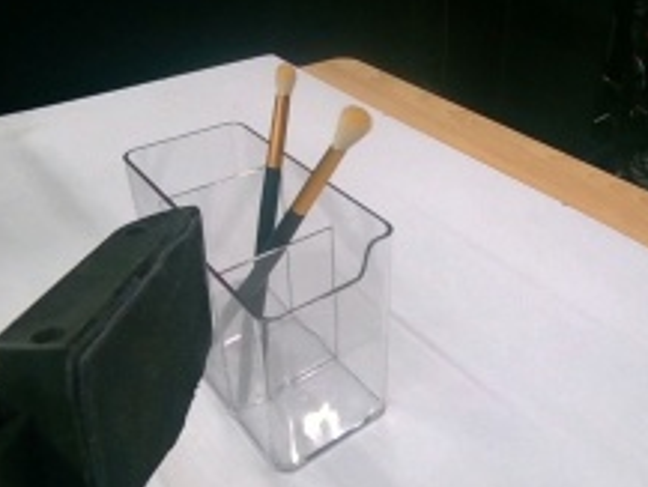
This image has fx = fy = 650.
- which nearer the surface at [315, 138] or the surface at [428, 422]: The surface at [428, 422]
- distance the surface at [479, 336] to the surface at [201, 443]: 14.9 cm
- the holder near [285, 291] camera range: 28.6 cm
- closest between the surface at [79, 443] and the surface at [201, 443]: The surface at [79, 443]
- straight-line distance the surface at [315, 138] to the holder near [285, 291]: 28.3 cm
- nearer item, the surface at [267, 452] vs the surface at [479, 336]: The surface at [267, 452]
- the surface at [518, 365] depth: 32.8 cm
